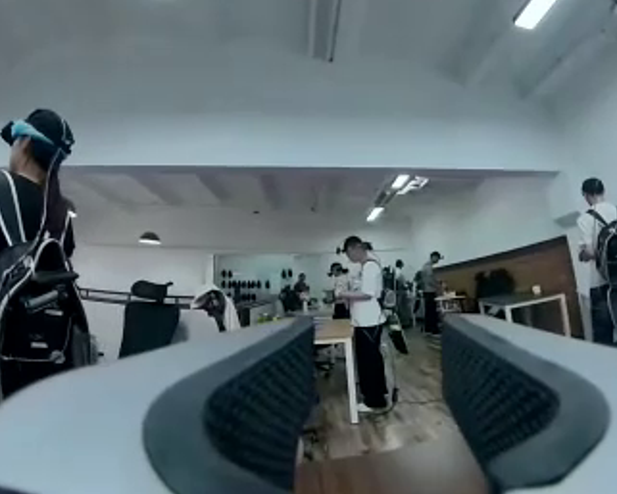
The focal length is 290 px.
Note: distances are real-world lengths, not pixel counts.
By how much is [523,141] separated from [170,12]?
4.030 m

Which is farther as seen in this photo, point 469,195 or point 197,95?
point 469,195

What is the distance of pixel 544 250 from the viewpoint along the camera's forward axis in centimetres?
315.2

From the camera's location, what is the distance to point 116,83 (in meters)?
2.548

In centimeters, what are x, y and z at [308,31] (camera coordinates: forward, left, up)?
(222.4, 8.7, 195.5)

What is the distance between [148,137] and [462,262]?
5295 millimetres

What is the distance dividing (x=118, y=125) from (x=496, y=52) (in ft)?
12.511

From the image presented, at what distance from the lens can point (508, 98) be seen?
256.9 centimetres

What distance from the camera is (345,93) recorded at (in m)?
2.556

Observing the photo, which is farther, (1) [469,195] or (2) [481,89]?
(1) [469,195]

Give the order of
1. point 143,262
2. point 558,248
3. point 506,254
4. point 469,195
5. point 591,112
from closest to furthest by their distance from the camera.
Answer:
point 591,112 → point 558,248 → point 506,254 → point 469,195 → point 143,262

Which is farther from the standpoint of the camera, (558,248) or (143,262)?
(143,262)

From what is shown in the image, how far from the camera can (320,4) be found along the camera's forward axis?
197.9cm

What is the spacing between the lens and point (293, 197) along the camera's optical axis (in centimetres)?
529.7

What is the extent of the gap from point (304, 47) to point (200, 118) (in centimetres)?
130.4

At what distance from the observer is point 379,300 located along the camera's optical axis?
2.673 meters

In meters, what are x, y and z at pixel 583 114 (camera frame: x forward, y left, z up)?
(2.062, -3.016, 1.339)

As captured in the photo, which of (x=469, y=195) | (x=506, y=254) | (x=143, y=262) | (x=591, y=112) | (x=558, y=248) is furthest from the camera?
(x=143, y=262)

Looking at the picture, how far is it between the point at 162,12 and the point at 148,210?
13.315 feet

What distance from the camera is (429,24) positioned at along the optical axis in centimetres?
206.2

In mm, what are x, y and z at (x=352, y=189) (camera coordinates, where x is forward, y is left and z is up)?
(5051, -768, 1013)

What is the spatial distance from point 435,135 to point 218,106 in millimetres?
2135

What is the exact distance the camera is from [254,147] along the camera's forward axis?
97.73 inches
